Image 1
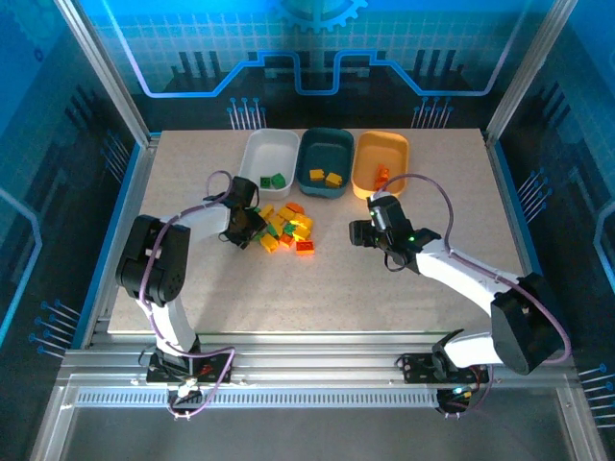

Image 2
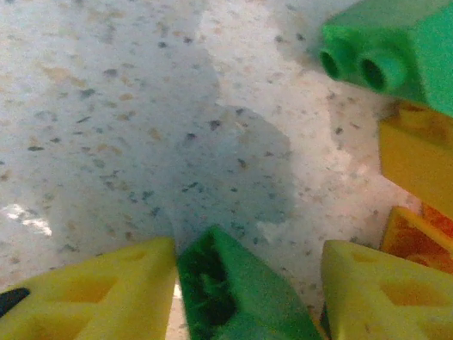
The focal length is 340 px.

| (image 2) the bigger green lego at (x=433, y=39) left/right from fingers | Right 1.3 inches. |
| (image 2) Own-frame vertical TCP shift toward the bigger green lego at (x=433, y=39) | Up. |
